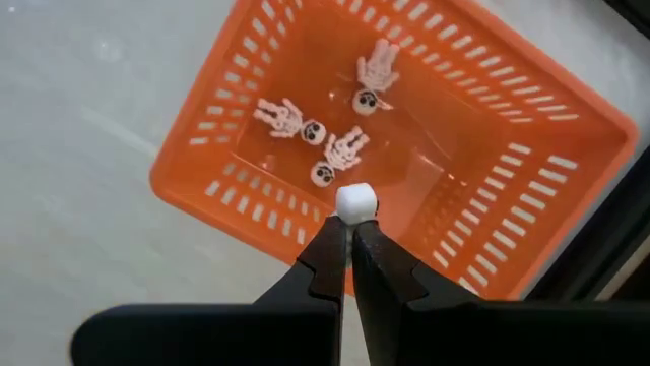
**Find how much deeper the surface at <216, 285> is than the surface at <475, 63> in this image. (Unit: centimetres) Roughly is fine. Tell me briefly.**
It's 5 cm farther away.

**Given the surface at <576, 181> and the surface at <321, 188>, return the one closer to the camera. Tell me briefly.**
The surface at <576, 181>.

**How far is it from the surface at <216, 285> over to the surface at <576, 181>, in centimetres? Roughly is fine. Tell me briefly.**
approx 19 cm

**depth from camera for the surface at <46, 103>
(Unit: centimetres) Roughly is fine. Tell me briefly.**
Close to 16 cm.

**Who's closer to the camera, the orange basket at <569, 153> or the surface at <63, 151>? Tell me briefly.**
That would be the orange basket at <569, 153>.

